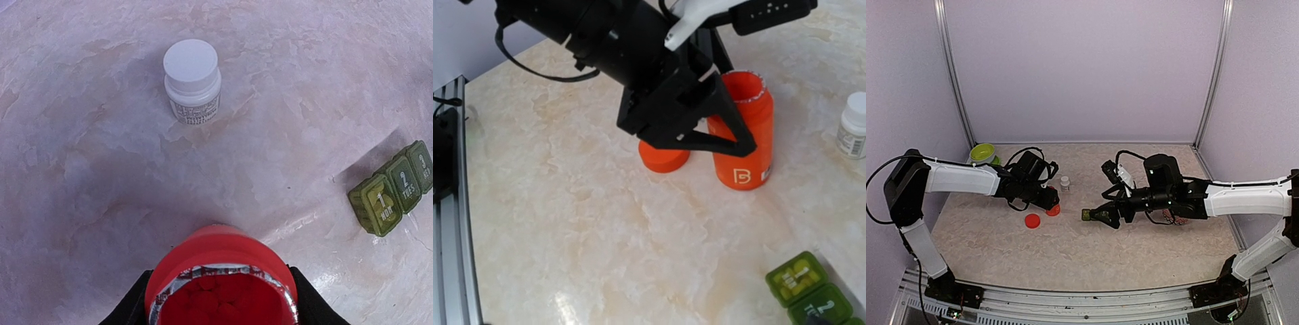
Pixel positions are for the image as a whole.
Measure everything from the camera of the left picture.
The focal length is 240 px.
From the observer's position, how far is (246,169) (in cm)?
16.5

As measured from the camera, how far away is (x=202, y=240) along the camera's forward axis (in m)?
0.069

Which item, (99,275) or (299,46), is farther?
(299,46)

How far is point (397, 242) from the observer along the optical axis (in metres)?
0.158

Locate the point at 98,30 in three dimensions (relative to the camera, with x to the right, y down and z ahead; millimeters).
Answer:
(-114, -126, 185)

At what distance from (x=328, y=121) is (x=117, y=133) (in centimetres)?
16.3

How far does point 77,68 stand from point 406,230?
32.5 cm

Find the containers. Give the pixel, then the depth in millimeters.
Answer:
(394, 195), 140 millimeters

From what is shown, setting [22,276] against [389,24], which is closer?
[22,276]

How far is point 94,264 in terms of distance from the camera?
146 mm

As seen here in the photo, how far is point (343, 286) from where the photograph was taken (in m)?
0.150

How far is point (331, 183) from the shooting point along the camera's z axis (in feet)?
0.543

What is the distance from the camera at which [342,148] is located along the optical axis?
0.563ft

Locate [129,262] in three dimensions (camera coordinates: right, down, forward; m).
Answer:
(-0.061, 0.069, 0.148)

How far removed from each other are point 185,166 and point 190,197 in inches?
0.86

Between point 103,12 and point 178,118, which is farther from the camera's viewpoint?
point 103,12

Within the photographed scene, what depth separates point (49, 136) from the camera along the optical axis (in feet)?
0.534

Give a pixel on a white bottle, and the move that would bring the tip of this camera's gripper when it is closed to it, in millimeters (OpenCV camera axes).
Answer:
[192,80], offset (-13, -91, 19)

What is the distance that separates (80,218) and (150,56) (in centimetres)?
13.9
